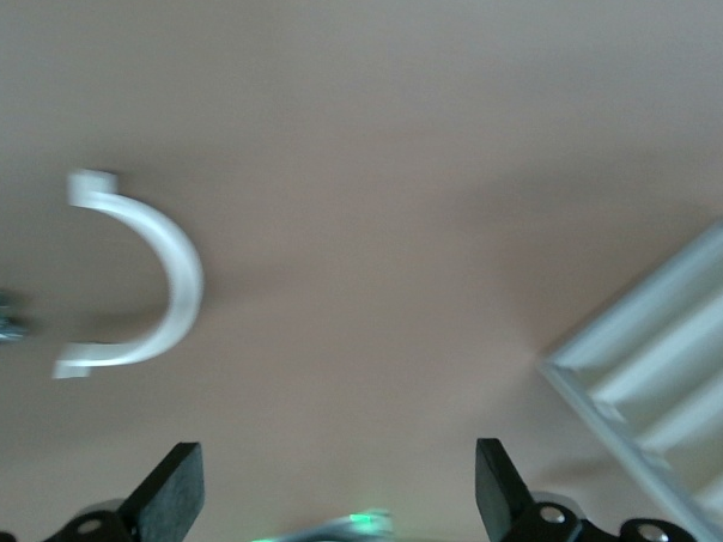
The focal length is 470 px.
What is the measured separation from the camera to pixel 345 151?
16.15 inches

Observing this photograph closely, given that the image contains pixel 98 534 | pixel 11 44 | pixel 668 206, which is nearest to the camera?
pixel 98 534

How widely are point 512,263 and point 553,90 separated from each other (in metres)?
0.17

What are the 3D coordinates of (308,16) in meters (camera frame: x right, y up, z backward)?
(-0.041, 0.198, -0.361)

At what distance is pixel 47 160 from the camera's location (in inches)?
14.41

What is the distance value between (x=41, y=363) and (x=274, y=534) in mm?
355

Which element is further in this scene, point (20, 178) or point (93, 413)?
point (93, 413)

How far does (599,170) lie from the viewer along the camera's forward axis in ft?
1.54

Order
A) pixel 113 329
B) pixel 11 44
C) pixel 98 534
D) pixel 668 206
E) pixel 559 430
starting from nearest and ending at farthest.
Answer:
1. pixel 98 534
2. pixel 11 44
3. pixel 113 329
4. pixel 668 206
5. pixel 559 430

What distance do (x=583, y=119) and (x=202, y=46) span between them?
347 millimetres

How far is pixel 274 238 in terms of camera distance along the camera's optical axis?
1.413ft

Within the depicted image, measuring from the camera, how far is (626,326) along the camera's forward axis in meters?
0.52

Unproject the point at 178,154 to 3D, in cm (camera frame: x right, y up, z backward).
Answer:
(-15.0, 9.5, -38.4)

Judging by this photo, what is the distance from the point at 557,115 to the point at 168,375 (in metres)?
0.46

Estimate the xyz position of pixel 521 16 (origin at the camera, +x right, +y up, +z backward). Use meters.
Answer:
(0.136, 0.217, -0.392)

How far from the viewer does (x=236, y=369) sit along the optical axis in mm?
481

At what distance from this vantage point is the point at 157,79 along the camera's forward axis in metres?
0.36

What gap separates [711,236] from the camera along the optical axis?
20.33 inches

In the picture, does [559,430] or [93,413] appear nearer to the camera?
[93,413]

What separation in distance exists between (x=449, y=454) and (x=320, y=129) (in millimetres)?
439

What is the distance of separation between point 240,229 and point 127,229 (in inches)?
3.68

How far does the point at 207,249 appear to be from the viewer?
16.62 inches

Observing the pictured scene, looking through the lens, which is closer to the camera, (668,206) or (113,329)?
(113,329)
